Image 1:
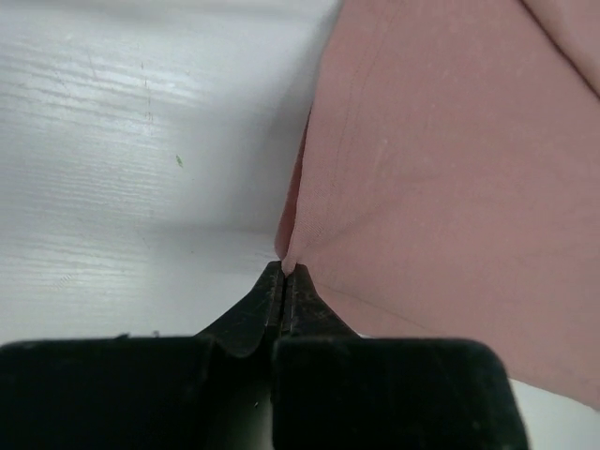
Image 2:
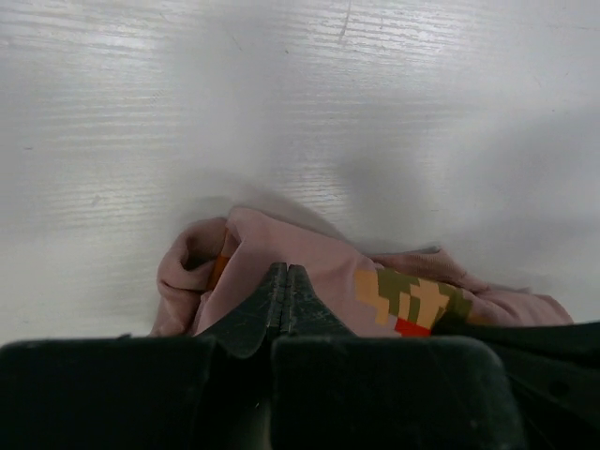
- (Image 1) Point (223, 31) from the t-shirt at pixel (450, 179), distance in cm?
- 13.5 cm
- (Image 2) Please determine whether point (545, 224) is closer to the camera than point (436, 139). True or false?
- false
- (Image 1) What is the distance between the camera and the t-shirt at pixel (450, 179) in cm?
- 19.8 cm
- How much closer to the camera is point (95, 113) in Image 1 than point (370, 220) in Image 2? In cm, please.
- 5.5 cm
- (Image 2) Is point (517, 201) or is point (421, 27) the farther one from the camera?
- point (517, 201)
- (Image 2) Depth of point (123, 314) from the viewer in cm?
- 19.9 cm
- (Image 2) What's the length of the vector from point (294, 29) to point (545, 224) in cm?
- 20.6 cm
